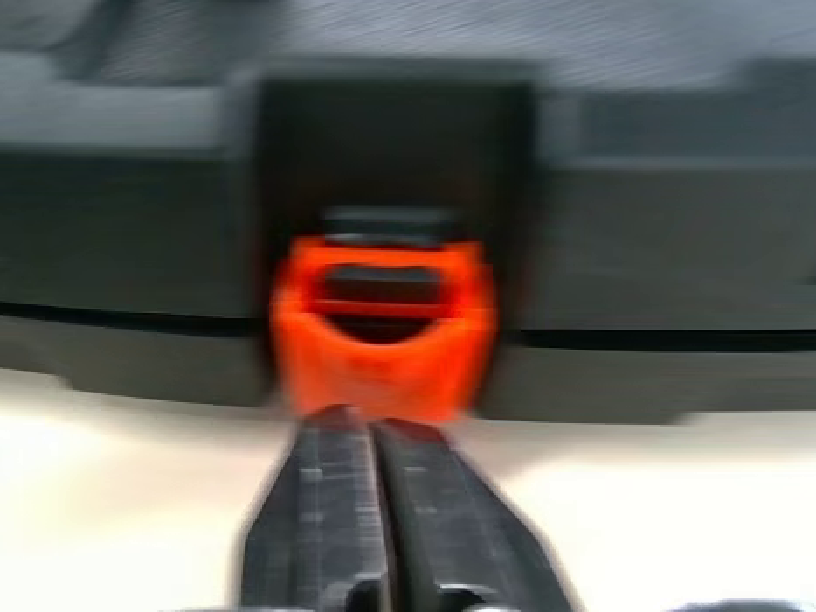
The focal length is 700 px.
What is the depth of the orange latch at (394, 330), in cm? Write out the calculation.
Physical span: about 3.1 cm
Opposite edges: (272, 327), (494, 334)
Span in the image = sqrt((494 - 272)^2 + (334 - 327)^2) = 222 px
Depth = focal length * physical span / span in the image = 700 * 3.1 / 222 = 9.8 cm
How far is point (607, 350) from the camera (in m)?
0.096
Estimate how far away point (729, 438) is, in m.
0.115
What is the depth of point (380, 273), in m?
0.090
